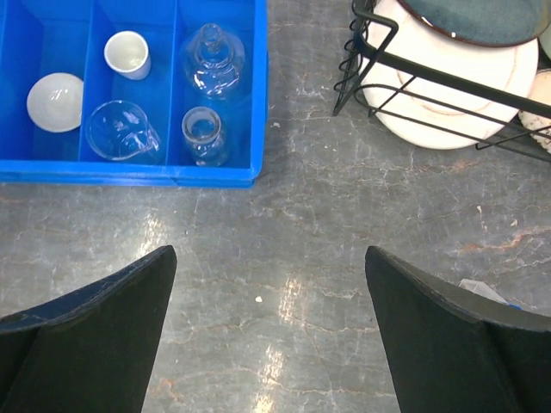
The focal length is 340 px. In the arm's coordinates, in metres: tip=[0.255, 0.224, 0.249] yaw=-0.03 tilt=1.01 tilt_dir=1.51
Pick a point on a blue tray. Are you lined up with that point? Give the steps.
Blue tray: at (50, 36)
Spot straight below the gripper: (261, 255)
Gap right in the picture ≈ -0.245 m
Gap up in the picture ≈ 0.251 m
Picture right, in the arm's axes = (cos(yaw), sin(yaw)) = (cos(-0.03), sin(-0.03)) = (1.000, -0.030)
Picture up, in the arm's axes = (-sin(yaw), cos(yaw)) = (0.030, 1.000)
Move = gap right × picture right + gap up × picture up = -0.245 × (1.000, -0.030) + 0.251 × (0.030, 1.000) = (-0.237, 0.258) m
New position = tip + move = (0.255, 0.224) + (-0.237, 0.258) = (0.018, 0.482) m
Distance to move = √((-0.237)² + 0.258²) = 0.350 m
Lined up (within 0.02 m)? 0.350 ≥ 0.02, so no
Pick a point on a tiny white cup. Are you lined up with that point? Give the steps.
Tiny white cup: at (126, 56)
Spot straight below the gripper: (261, 255)
Gap right in the picture ≈ -0.147 m
Gap up in the picture ≈ 0.214 m
Picture right, in the arm's axes = (cos(yaw), sin(yaw)) = (cos(-0.03), sin(-0.03)) = (1.000, -0.030)
Picture up, in the arm's axes = (-sin(yaw), cos(yaw)) = (0.030, 1.000)
Move = gap right × picture right + gap up × picture up = -0.147 × (1.000, -0.030) + 0.214 × (0.030, 1.000) = (-0.141, 0.218) m
New position = tip + move = (0.255, 0.224) + (-0.141, 0.218) = (0.114, 0.442) m
Distance to move = √((-0.141)² + 0.218²) = 0.260 m
Lined up (within 0.02 m)? 0.260 ≥ 0.02, so no
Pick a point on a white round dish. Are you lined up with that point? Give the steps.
White round dish: at (54, 99)
Spot straight below the gripper: (261, 255)
Gap right in the picture ≈ -0.223 m
Gap up in the picture ≈ 0.166 m
Picture right, in the arm's axes = (cos(yaw), sin(yaw)) = (cos(-0.03), sin(-0.03)) = (1.000, -0.030)
Picture up, in the arm's axes = (-sin(yaw), cos(yaw)) = (0.030, 1.000)
Move = gap right × picture right + gap up × picture up = -0.223 × (1.000, -0.030) + 0.166 × (0.030, 1.000) = (-0.218, 0.173) m
New position = tip + move = (0.255, 0.224) + (-0.218, 0.173) = (0.037, 0.397) m
Distance to move = √((-0.218)² + 0.173²) = 0.278 m
Lined up (within 0.02 m)? 0.278 ≥ 0.02, so no
